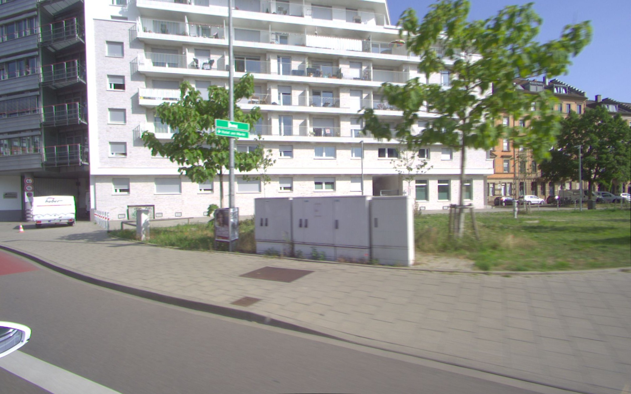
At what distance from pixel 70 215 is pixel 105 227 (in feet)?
15.8

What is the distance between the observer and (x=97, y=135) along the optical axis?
27.5m

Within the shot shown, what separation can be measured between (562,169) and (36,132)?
182 ft

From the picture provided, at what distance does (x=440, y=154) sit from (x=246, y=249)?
30.8 meters

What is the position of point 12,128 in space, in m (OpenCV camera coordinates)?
(-26.98, -6.40, 28.73)

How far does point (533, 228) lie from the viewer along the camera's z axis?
13.5m

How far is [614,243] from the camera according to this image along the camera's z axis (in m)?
8.79

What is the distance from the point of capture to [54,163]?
2894cm

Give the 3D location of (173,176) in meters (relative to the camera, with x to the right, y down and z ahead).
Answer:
(-13.02, -2.34, 29.38)

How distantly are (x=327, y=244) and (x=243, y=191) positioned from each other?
24.7 metres

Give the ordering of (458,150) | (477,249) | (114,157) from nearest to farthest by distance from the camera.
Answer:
1. (477,249)
2. (458,150)
3. (114,157)

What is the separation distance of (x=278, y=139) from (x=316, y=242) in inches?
948

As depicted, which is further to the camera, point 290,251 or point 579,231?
point 579,231

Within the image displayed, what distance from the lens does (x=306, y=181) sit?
32.1m

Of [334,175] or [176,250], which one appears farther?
[334,175]

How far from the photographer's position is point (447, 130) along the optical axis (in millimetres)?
6971

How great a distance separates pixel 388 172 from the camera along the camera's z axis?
33.5 metres

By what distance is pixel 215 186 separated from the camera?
99.0ft

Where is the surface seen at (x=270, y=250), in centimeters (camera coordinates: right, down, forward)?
(-114, 115, 815)

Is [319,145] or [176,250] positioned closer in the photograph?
[176,250]

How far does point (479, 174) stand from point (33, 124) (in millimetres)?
43827

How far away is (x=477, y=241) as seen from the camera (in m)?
7.87

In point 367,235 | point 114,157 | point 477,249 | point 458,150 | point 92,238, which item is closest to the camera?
point 367,235
